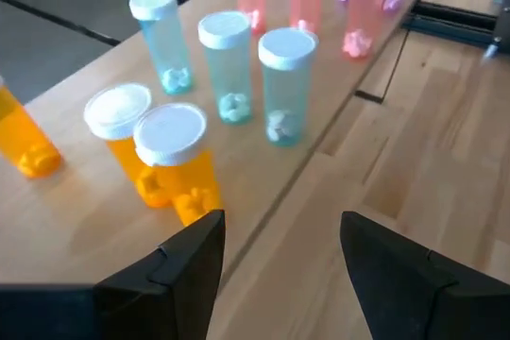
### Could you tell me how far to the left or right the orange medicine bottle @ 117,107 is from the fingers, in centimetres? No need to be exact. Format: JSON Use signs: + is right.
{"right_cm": -7}

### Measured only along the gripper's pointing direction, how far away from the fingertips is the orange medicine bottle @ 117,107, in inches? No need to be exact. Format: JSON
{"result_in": 1}

